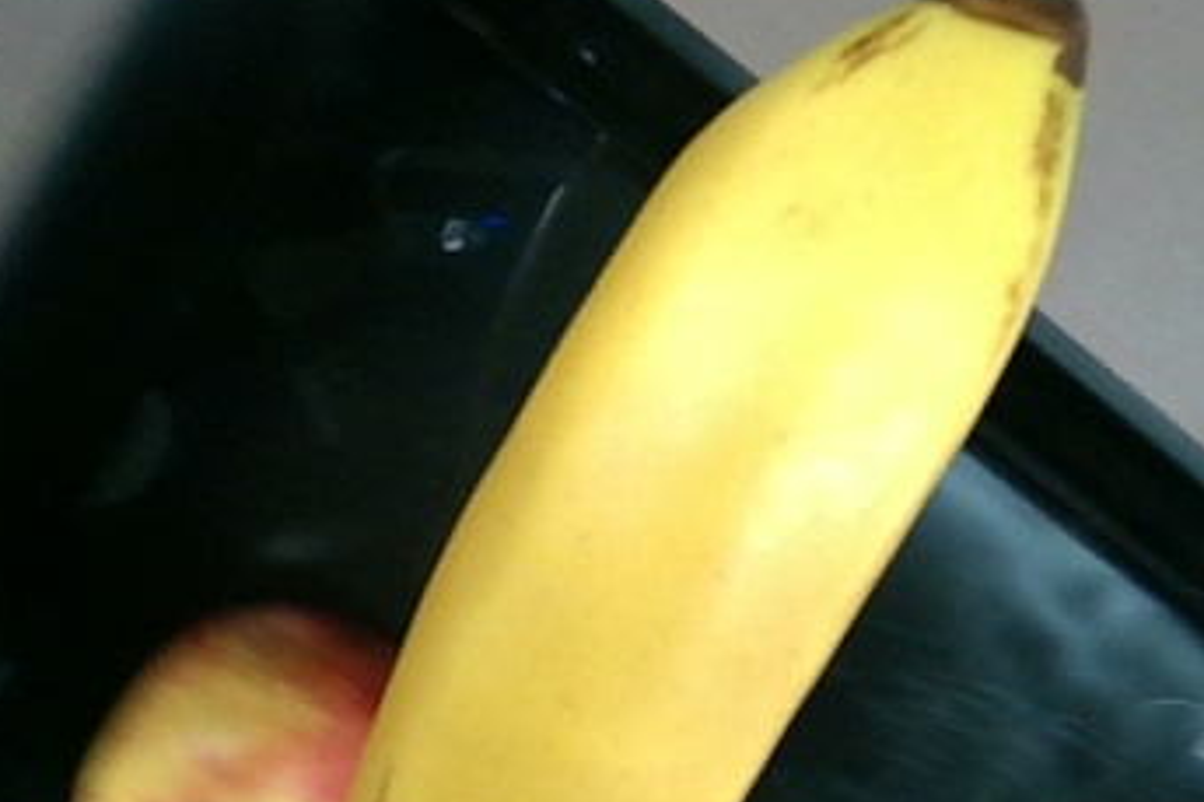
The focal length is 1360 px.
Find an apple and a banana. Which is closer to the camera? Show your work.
Apple: at (211, 786), depth ~ 24.3 cm
Banana: at (764, 383), depth ~ 11.6 cm
Compare the depths: 11.6 < 24.3
Closer: banana
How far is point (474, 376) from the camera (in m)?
0.287
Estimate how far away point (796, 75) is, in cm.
11.9
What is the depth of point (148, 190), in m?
0.276
